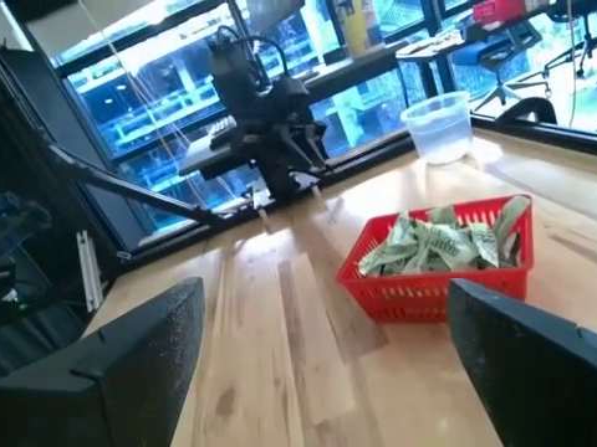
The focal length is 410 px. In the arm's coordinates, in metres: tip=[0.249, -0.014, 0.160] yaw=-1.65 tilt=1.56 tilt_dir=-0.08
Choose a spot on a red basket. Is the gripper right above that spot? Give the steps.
Red basket: pixel (398, 298)
Where the gripper would land: below the image
Offset right in the image ≈ 0.023 m
Offset up in the image ≈ 0.199 m
Image right, in the arm's axes = (cos(yaw), sin(yaw)) = (cos(-1.65), sin(-1.65)) = (-0.079, -0.997)
Image up, in the arm's axes = (-sin(yaw), cos(yaw)) = (0.997, -0.079)
Move = offset right * image right + offset up * image up = 0.023 * (-0.079, -0.997) + 0.199 * (0.997, -0.079) = (0.197, -0.039) m
Goal = tip + move = (0.249, -0.014) + (0.197, -0.039) = (0.446, -0.053) m
Length of the move = sqrt(0.197^2 + (-0.039)^2) = 0.201 m
Lined up (within 0.02 m)? 0.201 >= 0.02, so no
